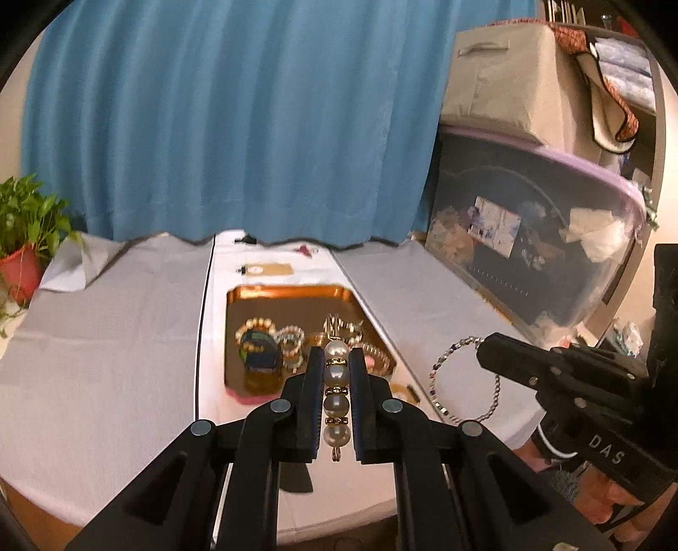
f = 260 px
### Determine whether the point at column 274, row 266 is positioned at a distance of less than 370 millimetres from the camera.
no

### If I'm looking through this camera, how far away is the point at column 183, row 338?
372 millimetres

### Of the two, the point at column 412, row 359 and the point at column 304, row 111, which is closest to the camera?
the point at column 412, row 359

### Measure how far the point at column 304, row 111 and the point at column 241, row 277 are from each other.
419 millimetres

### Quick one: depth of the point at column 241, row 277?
549 millimetres

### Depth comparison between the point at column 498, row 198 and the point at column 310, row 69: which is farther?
the point at column 498, row 198

